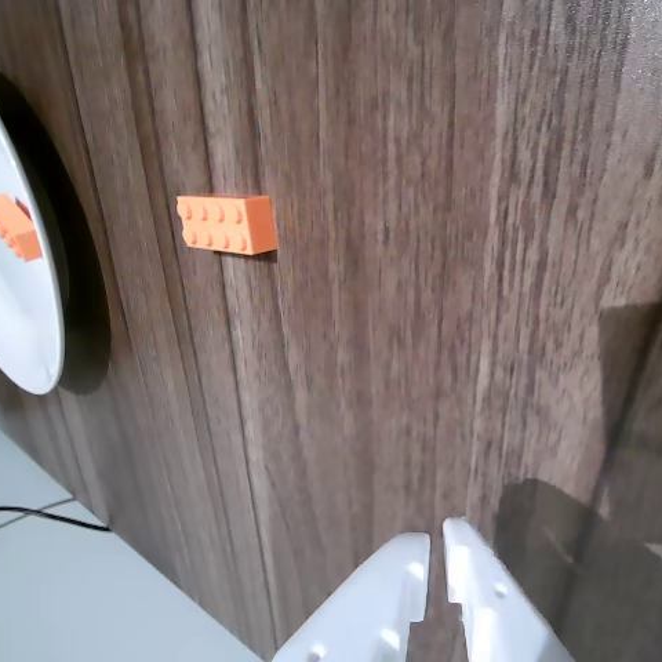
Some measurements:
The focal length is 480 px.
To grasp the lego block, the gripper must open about 2 cm.
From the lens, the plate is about 32 cm away.
